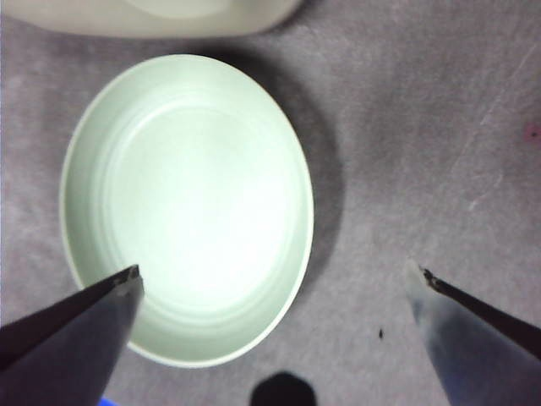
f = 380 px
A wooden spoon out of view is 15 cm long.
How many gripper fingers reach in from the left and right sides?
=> Two
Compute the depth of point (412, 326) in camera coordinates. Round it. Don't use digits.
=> twenty-two centimetres
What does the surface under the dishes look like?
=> A mottled grey surface
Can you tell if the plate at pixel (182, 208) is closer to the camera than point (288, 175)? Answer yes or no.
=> no
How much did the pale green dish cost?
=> Can't tell from the photo
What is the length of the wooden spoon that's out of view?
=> 15 cm
